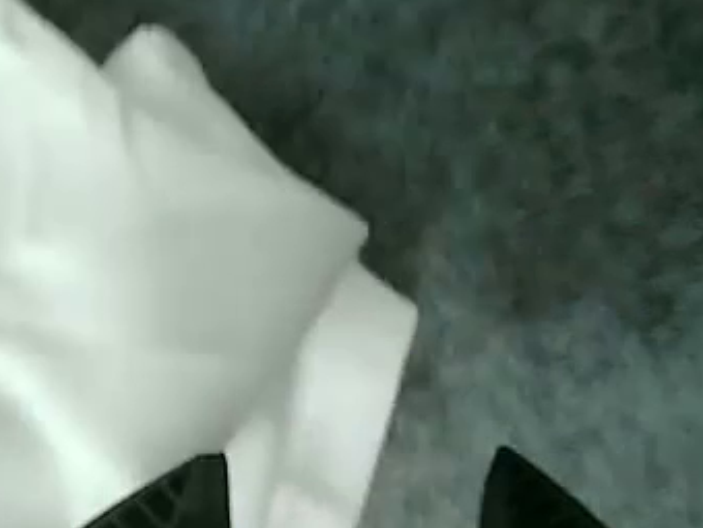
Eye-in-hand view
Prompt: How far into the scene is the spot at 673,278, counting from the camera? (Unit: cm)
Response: Approximately 15.2 cm.

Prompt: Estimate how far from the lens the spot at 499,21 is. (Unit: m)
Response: Approximately 0.146 m.

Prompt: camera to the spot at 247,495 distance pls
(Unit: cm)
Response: Approximately 13.9 cm.

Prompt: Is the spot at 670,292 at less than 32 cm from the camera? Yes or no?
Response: Yes.

